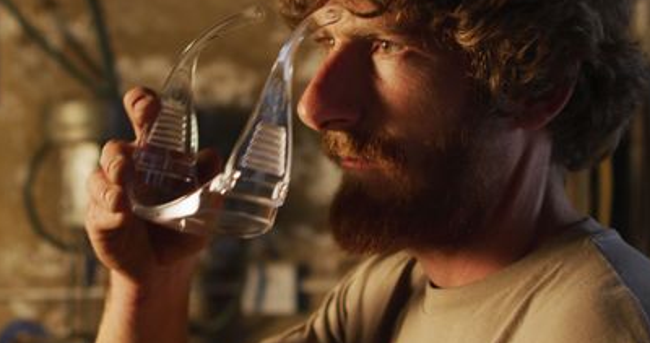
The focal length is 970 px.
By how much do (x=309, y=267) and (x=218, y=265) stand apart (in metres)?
0.24

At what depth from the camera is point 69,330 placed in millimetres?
2511

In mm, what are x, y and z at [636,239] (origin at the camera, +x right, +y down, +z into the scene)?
(656, 144, 2019)

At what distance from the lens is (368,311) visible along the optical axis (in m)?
1.18

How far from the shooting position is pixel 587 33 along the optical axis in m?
1.04

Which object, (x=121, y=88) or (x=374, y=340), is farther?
(x=121, y=88)

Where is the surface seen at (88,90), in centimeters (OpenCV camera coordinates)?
(-62, -21, 254)

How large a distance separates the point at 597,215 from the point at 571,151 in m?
0.40

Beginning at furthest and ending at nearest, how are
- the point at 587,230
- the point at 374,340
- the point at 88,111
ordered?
the point at 88,111, the point at 374,340, the point at 587,230

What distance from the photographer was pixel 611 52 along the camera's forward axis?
3.57 feet

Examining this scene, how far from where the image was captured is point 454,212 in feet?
3.22

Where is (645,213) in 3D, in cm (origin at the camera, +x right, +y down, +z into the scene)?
(77, 10, 229)

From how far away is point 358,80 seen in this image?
992 millimetres

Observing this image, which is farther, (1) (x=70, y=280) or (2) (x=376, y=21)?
(1) (x=70, y=280)

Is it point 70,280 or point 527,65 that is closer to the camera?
point 527,65

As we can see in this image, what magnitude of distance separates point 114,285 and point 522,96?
52 cm

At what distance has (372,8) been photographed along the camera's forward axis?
101 centimetres

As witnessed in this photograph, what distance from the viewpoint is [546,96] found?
1042 millimetres

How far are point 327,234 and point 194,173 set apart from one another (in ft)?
4.98

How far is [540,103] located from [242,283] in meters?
1.57

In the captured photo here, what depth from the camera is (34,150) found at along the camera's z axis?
254 cm

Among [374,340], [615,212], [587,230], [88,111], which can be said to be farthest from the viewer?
[88,111]

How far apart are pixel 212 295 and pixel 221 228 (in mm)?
1590
